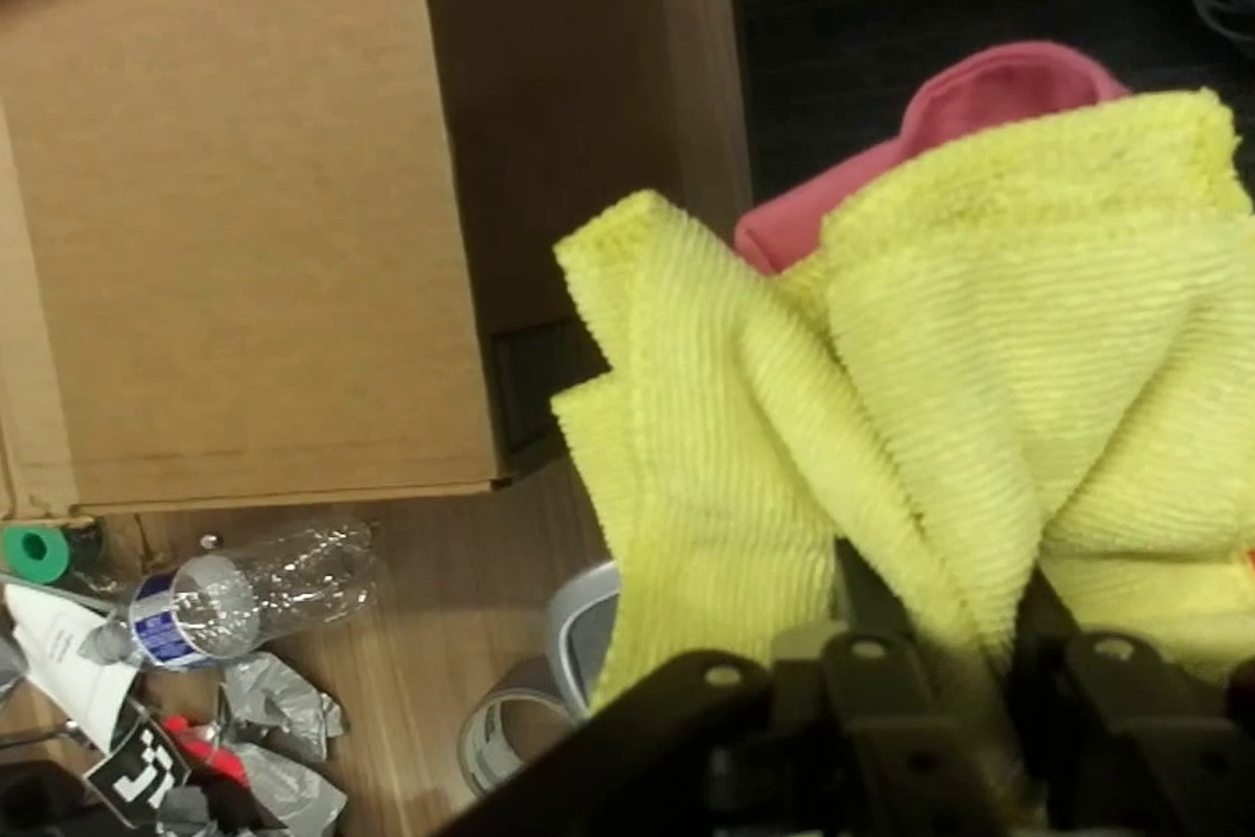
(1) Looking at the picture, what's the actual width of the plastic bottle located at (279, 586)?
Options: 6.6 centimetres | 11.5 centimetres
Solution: 6.6 centimetres
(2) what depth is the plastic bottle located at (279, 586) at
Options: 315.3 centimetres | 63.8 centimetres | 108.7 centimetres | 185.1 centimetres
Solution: 63.8 centimetres
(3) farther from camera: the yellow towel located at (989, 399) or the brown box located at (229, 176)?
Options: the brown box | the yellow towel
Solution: the brown box
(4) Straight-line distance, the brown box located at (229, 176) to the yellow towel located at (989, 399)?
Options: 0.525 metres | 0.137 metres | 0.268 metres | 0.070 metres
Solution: 0.268 metres
